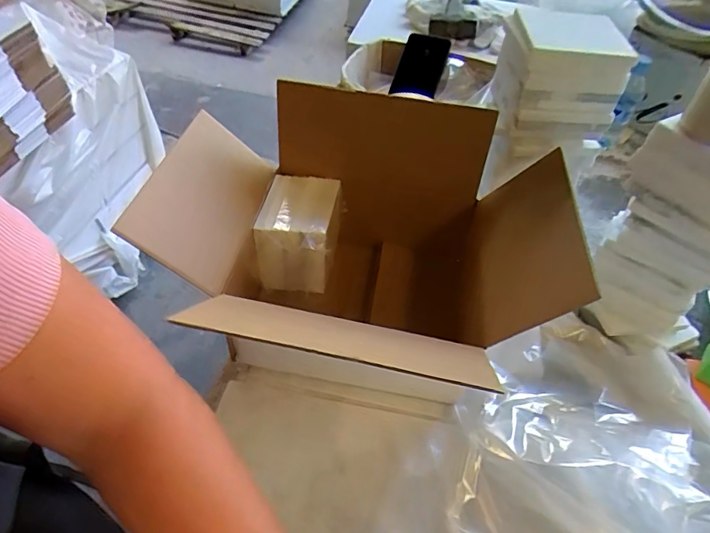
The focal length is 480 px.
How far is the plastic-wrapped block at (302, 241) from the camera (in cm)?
56.9
